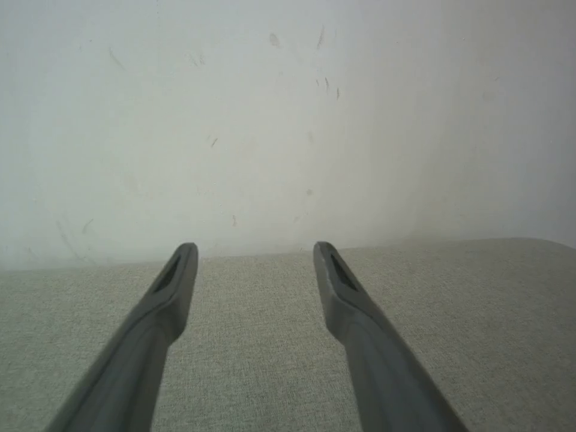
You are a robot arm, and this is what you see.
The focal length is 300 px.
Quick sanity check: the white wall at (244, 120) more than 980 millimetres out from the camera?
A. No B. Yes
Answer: A
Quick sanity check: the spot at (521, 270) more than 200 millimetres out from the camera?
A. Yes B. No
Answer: A
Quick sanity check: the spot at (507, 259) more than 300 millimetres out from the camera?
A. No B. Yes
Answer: B
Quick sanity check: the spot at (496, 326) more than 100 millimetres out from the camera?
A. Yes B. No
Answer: A
